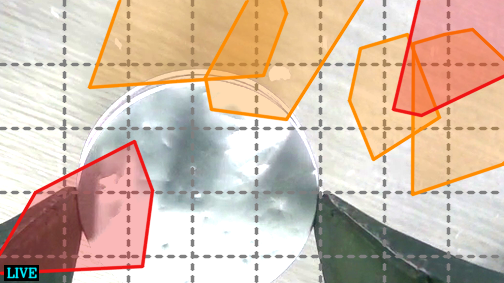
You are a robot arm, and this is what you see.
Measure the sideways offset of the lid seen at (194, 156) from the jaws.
left 1mm

